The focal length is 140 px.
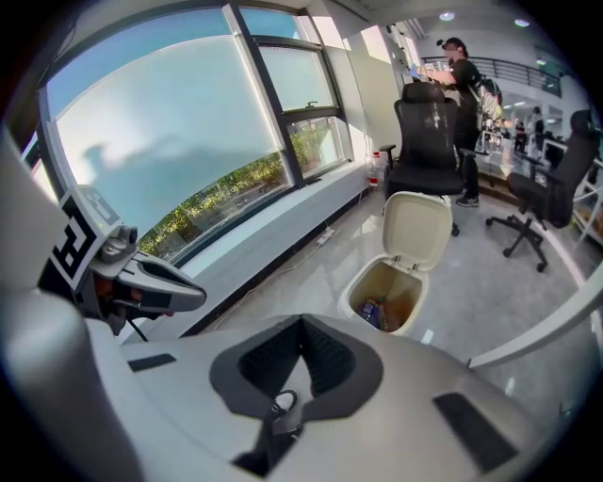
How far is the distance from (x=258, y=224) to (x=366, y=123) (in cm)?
151.0

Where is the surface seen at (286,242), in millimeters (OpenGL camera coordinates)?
(-126, 11, -1098)

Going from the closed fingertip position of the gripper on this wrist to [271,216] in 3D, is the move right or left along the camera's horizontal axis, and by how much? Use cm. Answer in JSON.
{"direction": "left", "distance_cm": 21.8}

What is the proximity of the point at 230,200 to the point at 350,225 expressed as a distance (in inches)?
41.40

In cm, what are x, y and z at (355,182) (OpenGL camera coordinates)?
(55.4, 65.2, -138.4)

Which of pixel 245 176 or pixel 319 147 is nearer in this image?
pixel 245 176

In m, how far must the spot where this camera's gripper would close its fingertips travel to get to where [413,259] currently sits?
0.444

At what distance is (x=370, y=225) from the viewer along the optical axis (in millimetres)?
1171

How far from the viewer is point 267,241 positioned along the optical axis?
3.229 ft

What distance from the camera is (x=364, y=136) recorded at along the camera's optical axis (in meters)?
1.274

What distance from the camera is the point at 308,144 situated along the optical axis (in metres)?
1.315

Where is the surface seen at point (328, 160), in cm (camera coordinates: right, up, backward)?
(30.2, 100.1, -155.1)

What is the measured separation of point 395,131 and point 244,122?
4.414 feet

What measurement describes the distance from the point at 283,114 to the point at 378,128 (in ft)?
3.111

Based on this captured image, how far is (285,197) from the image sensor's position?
4.019ft

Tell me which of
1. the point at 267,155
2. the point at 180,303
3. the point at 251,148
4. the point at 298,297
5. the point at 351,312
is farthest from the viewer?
the point at 267,155

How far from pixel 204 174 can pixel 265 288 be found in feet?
3.139

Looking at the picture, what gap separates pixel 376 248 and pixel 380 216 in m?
0.423

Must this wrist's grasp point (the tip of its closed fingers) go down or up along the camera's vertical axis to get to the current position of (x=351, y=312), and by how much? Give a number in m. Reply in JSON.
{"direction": "down", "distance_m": 0.132}

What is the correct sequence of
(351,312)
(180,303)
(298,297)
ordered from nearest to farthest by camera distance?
(180,303) → (351,312) → (298,297)

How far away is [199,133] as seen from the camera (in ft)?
2.339

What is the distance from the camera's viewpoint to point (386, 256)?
44.6 centimetres

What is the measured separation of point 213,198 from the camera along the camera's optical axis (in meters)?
0.966

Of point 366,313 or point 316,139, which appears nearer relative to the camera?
point 366,313

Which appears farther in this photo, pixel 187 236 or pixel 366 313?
pixel 187 236

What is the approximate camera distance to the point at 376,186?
1.402 metres

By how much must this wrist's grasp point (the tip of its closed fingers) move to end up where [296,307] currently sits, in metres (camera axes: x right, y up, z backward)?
(-0.035, -0.337, -0.724)
